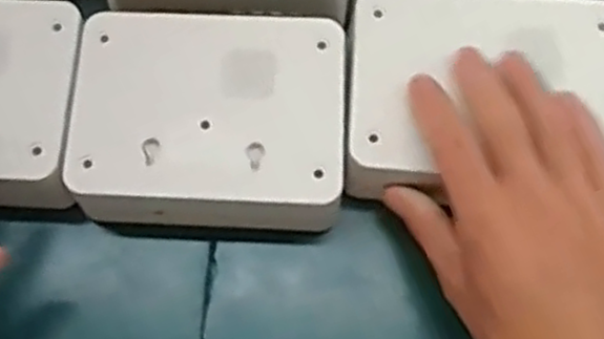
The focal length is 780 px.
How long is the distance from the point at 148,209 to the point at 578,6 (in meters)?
0.25

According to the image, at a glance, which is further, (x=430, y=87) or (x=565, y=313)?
(x=430, y=87)

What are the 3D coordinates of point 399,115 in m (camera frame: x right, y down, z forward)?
(0.049, -0.027, 0.395)

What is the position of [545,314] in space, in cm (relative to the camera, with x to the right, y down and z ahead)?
(10.3, 6.1, 34.3)

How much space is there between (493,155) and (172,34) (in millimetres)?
174

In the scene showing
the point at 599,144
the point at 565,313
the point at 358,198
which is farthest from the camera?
the point at 358,198

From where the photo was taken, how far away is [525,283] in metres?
0.35

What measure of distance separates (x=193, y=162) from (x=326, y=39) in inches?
3.75

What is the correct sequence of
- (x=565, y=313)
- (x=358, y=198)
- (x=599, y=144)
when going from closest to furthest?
(x=565, y=313) → (x=599, y=144) → (x=358, y=198)

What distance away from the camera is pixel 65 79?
1.313 feet

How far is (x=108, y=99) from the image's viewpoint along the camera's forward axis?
39.7 centimetres

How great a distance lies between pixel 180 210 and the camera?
39.7cm

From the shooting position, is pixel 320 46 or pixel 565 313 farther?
pixel 320 46

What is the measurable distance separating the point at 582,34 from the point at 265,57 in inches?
6.40

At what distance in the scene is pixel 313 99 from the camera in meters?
0.40

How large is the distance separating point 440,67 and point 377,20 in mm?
43

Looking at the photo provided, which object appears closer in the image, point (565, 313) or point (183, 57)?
point (565, 313)

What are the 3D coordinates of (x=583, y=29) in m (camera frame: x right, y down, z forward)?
(0.144, -0.072, 0.411)

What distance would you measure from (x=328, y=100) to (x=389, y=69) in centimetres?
3.5

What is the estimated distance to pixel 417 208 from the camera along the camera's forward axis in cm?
40.0

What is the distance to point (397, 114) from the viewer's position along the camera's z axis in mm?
395

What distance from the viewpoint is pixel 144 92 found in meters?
0.40

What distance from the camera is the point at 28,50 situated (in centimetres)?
40.3
